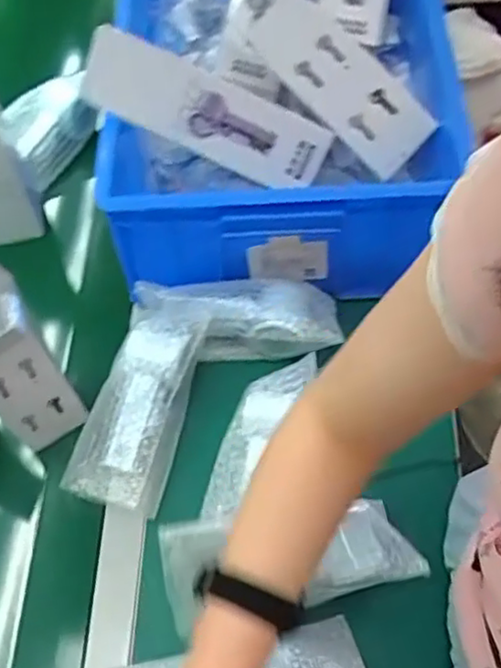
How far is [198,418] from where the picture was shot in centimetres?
74.1

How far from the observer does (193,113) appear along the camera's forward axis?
684 millimetres

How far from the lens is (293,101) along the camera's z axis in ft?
2.441

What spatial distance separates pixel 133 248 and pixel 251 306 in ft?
0.427

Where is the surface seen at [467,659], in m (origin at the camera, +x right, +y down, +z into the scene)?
(0.154, 0.231, 0.462)

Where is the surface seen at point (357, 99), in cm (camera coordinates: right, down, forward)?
(10.0, -22.1, 68.9)

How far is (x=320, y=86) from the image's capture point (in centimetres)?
68.6

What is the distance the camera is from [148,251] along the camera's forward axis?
66.7 cm

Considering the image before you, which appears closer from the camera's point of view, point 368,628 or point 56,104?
point 368,628

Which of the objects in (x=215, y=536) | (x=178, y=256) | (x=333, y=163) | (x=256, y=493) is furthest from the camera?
(x=333, y=163)

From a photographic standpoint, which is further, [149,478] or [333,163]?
[333,163]

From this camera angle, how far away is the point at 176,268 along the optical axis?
689mm

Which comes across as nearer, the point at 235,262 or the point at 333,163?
the point at 235,262

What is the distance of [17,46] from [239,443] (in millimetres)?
1017

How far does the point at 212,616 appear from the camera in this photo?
0.378m

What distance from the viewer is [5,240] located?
0.854 m

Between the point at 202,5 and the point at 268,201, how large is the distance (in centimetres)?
39.8

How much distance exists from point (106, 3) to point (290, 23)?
73.2 centimetres

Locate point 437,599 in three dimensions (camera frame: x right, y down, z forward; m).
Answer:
(0.161, 0.230, 0.567)

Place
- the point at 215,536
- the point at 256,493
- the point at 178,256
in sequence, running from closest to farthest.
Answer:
the point at 256,493, the point at 215,536, the point at 178,256

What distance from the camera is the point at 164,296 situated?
0.696 m

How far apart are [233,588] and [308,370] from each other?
276 millimetres
